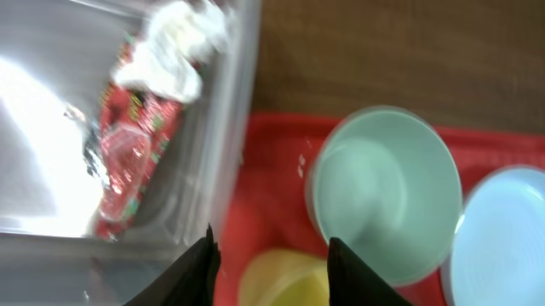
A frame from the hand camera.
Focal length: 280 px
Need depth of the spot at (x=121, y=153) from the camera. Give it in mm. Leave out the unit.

178

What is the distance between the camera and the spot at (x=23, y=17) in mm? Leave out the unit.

184

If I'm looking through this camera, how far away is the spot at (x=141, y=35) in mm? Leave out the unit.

180

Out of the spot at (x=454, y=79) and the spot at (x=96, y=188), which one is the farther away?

spot at (x=454, y=79)

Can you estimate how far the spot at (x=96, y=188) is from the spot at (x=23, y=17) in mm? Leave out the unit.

126

